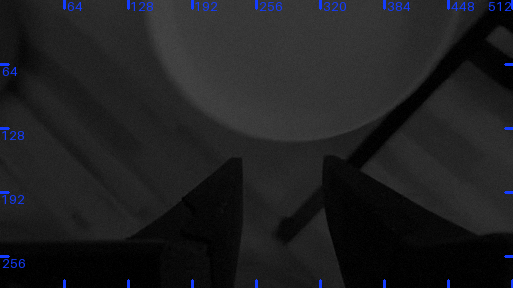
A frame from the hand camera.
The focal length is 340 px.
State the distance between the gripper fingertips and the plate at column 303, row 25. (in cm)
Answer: Around 14.0 centimetres.
